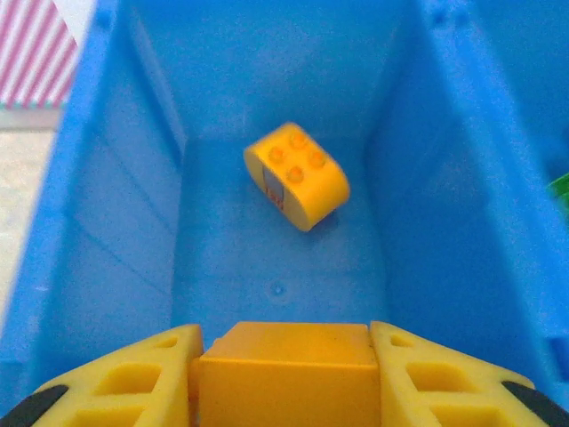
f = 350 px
[request] how far the orange brick at pixel (284, 378) from the spot at (437, 395)
In mm, please. No need to be exact.
[reply] Approximately 28mm.
[request] Range to the orange brick at pixel (284, 378) in mm? No need to be exact.
[reply] The orange brick at pixel (284, 378) sits about 69mm away.
[request] Camera distance of the spot at (260, 112) in mm? No need to be exact.
[reply] 217mm or so.
[request] How far off is the spot at (30, 384) from the spot at (519, 383) in mm? No need to be exact.
[reply] roughly 108mm
[request] How far into the scene is the spot at (53, 266), counting from the camera in mm? No need to be exact.
[reply] Maybe 97mm.
[request] Say the depth of the spot at (468, 269). In mm, please. No need to be exact.
[reply] About 120mm.
